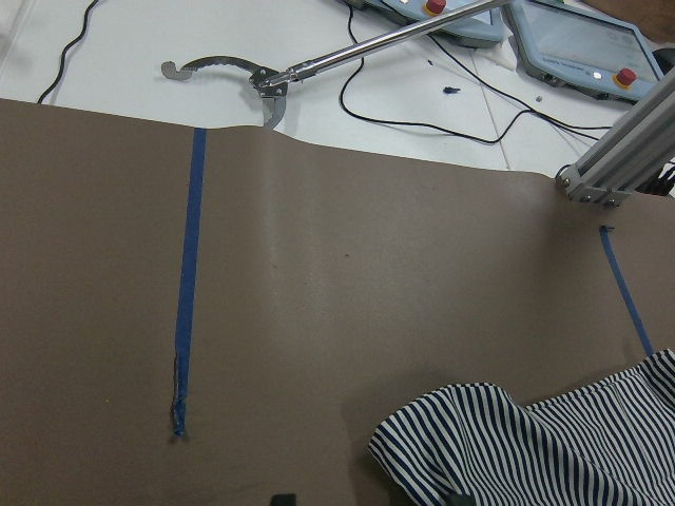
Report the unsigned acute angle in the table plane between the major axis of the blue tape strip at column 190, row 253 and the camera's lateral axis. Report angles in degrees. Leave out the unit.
85
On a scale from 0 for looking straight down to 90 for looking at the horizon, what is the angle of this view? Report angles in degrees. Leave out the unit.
35
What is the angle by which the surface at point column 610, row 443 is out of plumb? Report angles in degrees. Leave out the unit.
87
